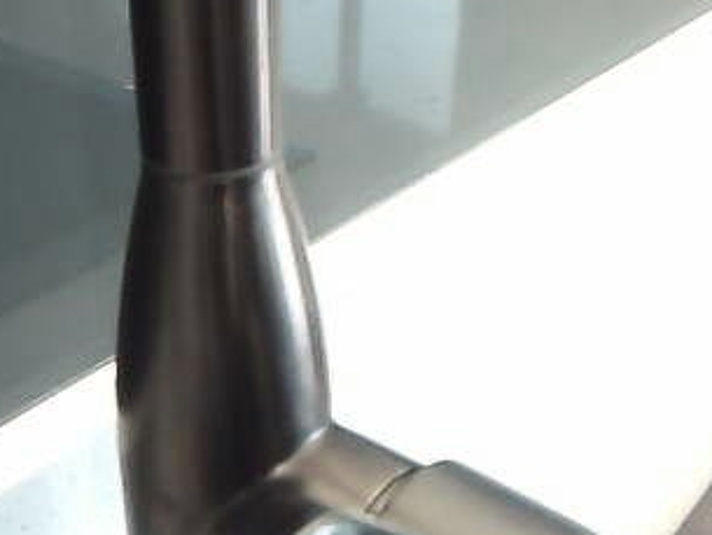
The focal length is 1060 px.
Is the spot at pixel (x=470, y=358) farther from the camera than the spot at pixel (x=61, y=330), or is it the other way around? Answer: spot at pixel (x=470, y=358)
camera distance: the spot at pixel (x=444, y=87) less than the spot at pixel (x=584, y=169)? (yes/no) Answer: yes
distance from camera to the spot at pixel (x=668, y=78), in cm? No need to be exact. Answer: 51
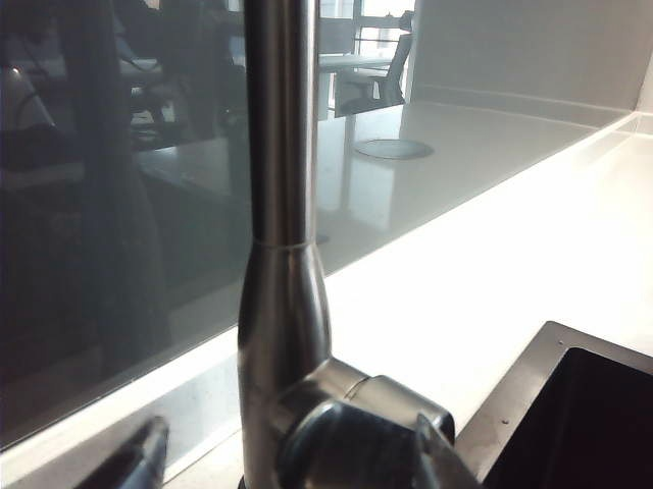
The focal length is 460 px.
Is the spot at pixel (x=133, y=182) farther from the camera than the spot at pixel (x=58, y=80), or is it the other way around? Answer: spot at pixel (x=133, y=182)
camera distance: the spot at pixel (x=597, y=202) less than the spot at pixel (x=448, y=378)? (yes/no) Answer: no
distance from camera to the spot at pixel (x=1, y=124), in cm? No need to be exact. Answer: 17
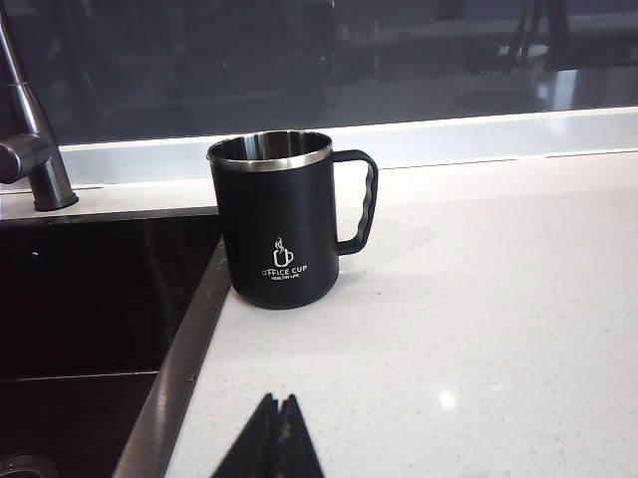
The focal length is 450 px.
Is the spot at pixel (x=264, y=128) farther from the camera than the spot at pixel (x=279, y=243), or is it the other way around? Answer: spot at pixel (x=264, y=128)
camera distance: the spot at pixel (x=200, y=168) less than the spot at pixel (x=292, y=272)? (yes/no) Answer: no
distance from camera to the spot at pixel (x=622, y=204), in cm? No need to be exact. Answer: 45
